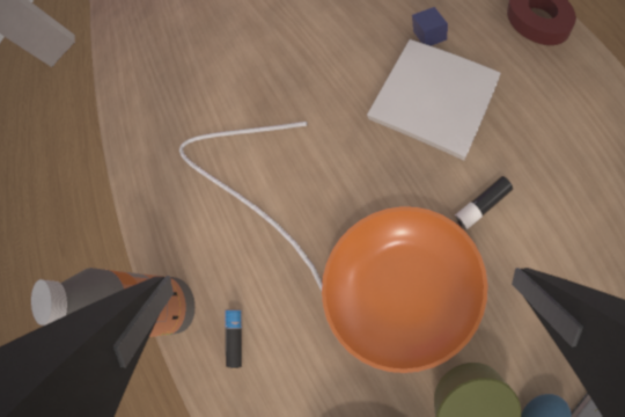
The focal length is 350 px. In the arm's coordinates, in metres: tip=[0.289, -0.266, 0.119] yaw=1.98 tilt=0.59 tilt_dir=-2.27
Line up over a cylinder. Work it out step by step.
Cylinder: pixel (475, 393)
Where the gripper would land: (394, 287)
Offset right in the picture ~ 0.053 m
Offset up in the picture ~ -0.071 m
Picture right, in the arm's axes = (cos(yaw), sin(yaw)) = (cos(1.98), sin(1.98)) = (-0.398, 0.917)
Picture up, in the arm's axes = (-sin(yaw), cos(yaw)) = (-0.917, -0.398)
Move = offset right * picture right + offset up * picture up = 0.053 * (-0.398, 0.917) + (-0.071) * (-0.917, -0.398) = (0.044, 0.077) m
Goal = tip + move = (0.289, -0.266) + (0.044, 0.077) = (0.333, -0.189) m
Length of the move = sqrt(0.044**2 + 0.077**2) = 0.089 m
Already lined up (within 0.02 m)? 0.089 >= 0.02, so no
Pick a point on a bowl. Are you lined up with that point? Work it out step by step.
Bowl: pixel (404, 290)
Where the gripper would land: (394, 287)
Offset right in the picture ~ 0.008 m
Offset up in the picture ~ -0.002 m
Picture right, in the arm's axes = (cos(yaw), sin(yaw)) = (cos(1.98), sin(1.98)) = (-0.398, 0.917)
Picture up, in the arm's axes = (-sin(yaw), cos(yaw)) = (-0.917, -0.398)
Move = offset right * picture right + offset up * picture up = 0.008 * (-0.398, 0.917) + (-0.002) * (-0.917, -0.398) = (-0.001, 0.008) m
Goal = tip + move = (0.289, -0.266) + (-0.001, 0.008) = (0.288, -0.258) m
Length of the move = sqrt((-0.001)**2 + 0.008**2) = 0.008 m
Lined up (within 0.02 m)? 0.008 < 0.02, so yes
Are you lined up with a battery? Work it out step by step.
Battery: pixel (484, 202)
Where the gripper would land: (394, 287)
Offset right in the picture ~ 0.072 m
Offset up in the picture ~ 0.058 m
Picture right, in the arm's axes = (cos(yaw), sin(yaw)) = (cos(1.98), sin(1.98)) = (-0.398, 0.917)
Picture up, in the arm's axes = (-sin(yaw), cos(yaw)) = (-0.917, -0.398)
Move = offset right * picture right + offset up * picture up = 0.072 * (-0.398, 0.917) + 0.058 * (-0.917, -0.398) = (-0.082, 0.043) m
Goal = tip + move = (0.289, -0.266) + (-0.082, 0.043) = (0.207, -0.223) m
Length of the move = sqrt((-0.082)**2 + 0.043**2) = 0.093 m
Lined up (within 0.02 m)? 0.093 >= 0.02, so no
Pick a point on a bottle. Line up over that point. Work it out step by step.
Bottle: pixel (105, 284)
Where the gripper would land: (394, 287)
Offset right in the picture ~ -0.187 m
Offset up in the picture ~ -0.002 m
Picture right, in the arm's axes = (cos(yaw), sin(yaw)) = (cos(1.98), sin(1.98)) = (-0.398, 0.917)
Picture up, in the arm's axes = (-sin(yaw), cos(yaw)) = (-0.917, -0.398)
Move = offset right * picture right + offset up * picture up = -0.187 * (-0.398, 0.917) + (-0.002) * (-0.917, -0.398) = (0.076, -0.171) m
Goal = tip + move = (0.289, -0.266) + (0.076, -0.171) = (0.365, -0.437) m
Length of the move = sqrt(0.076**2 + (-0.171)**2) = 0.187 m
Already lined up (within 0.02 m)? 0.187 >= 0.02, so no
